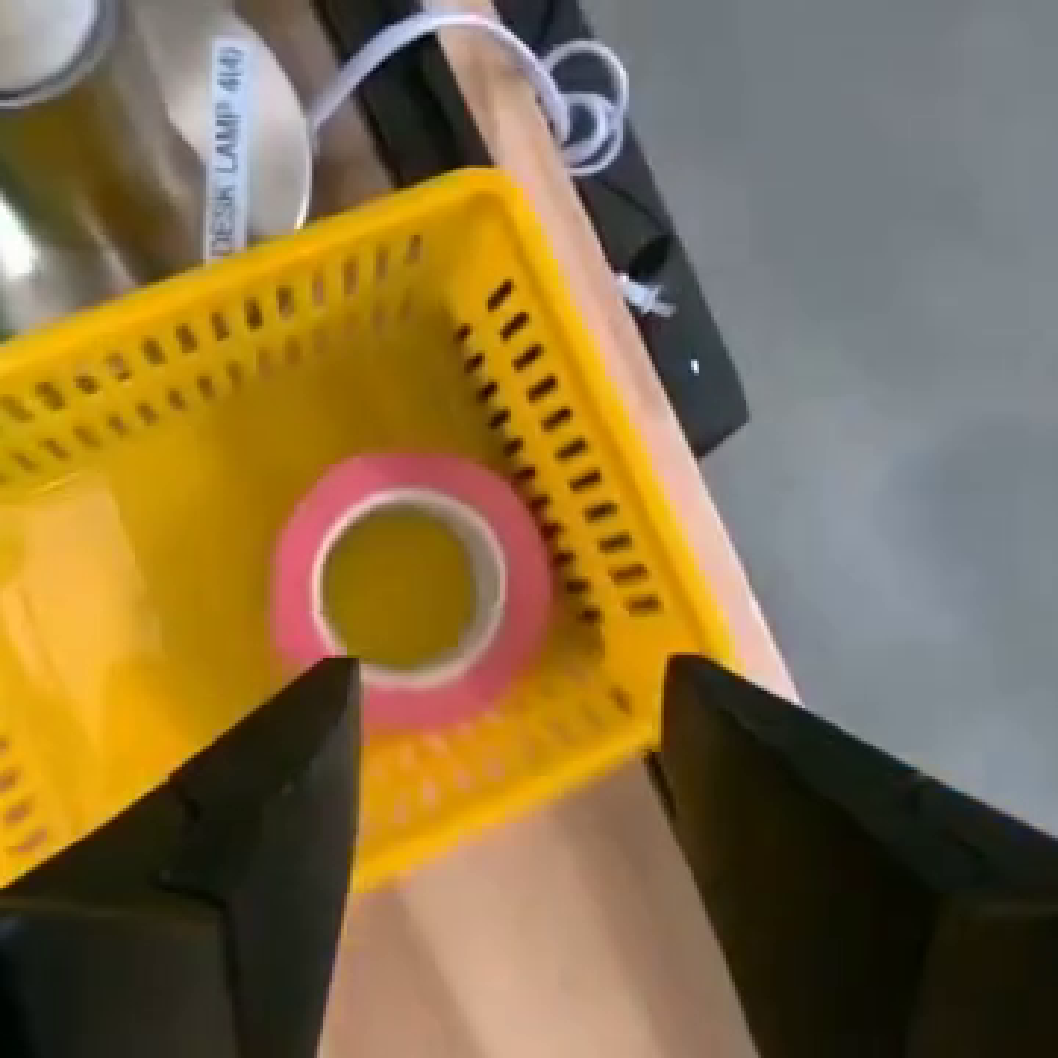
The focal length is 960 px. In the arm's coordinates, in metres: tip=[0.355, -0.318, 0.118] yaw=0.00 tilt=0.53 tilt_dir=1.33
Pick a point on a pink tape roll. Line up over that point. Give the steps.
Pink tape roll: pixel (433, 695)
Where the gripper would land: (431, 686)
Error right in the image: about 0.000 m
Error up in the image: about -0.002 m
Image right, in the arm's axes = (cos(yaw), sin(yaw)) = (cos(0.00), sin(0.00)) = (1.000, 0.000)
Image up, in the arm's axes = (-sin(yaw), cos(yaw)) = (0.000, 1.000)
Move = error right * image right + error up * image up = 0.000 * (1.000, 0.000) + (-0.002) * (0.000, 1.000) = (0.000, -0.002) m
Target = tip + move = (0.355, -0.318) + (0.000, -0.002) = (0.355, -0.320) m
Distance to move = sqrt(0.000^2 + (-0.002)^2) = 0.002 m
Lined up to begin with (within 0.02 m)? 0.002 < 0.02, so yes
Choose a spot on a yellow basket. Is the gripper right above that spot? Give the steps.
Yellow basket: pixel (1, 548)
Where the gripper would land: (431, 686)
Error right in the image: about -0.094 m
Error up in the image: about 0.030 m
Image right, in the arm's axes = (cos(yaw), sin(yaw)) = (cos(0.00), sin(0.00)) = (1.000, 0.000)
Image up, in the arm's axes = (-sin(yaw), cos(yaw)) = (0.000, 1.000)
Move = error right * image right + error up * image up = -0.094 * (1.000, 0.000) + 0.030 * (0.000, 1.000) = (-0.094, 0.030) m
Target = tip + move = (0.355, -0.318) + (-0.094, 0.030) = (0.261, -0.288) m
Distance to move = sqrt((-0.094)^2 + 0.030^2) = 0.099 m
Lined up (within 0.02 m)? 0.099 >= 0.02, so no
